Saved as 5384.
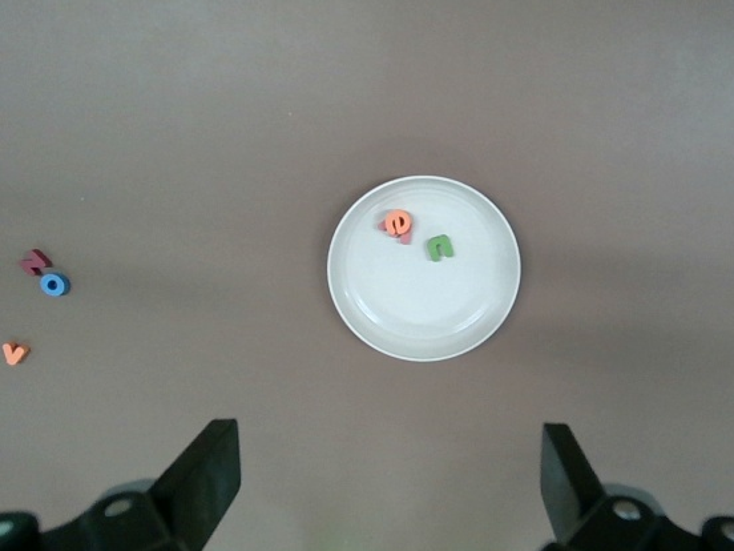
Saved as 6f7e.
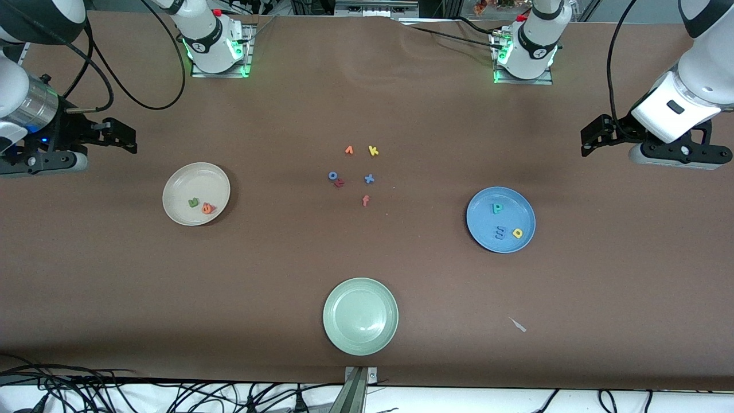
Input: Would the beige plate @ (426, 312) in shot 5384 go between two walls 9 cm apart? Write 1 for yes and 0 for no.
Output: 0
